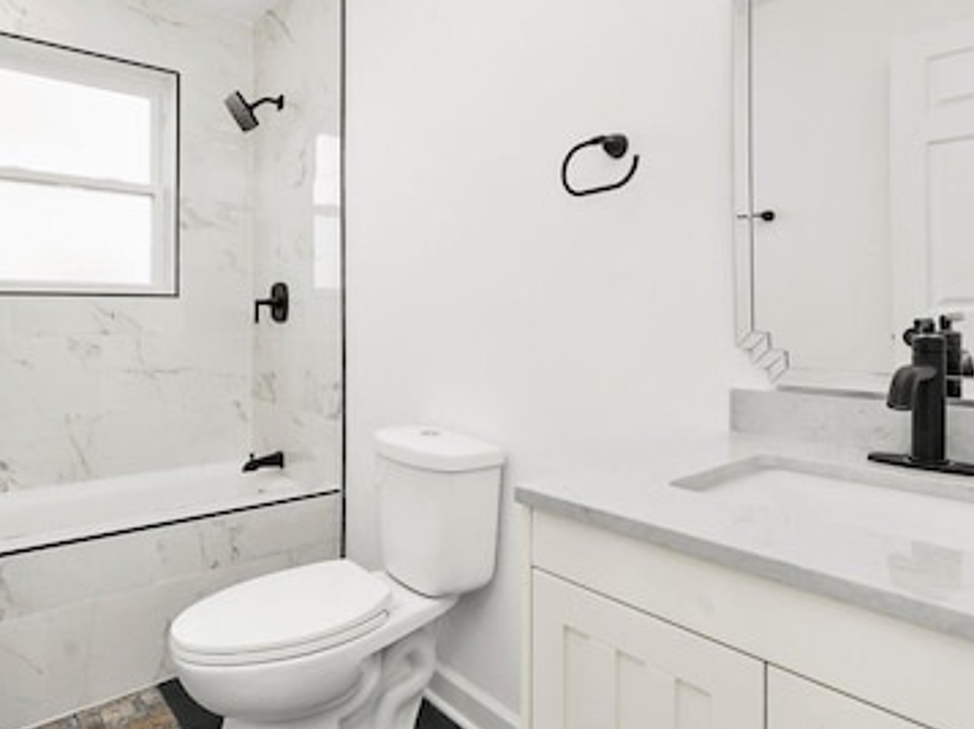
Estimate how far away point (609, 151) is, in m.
1.484
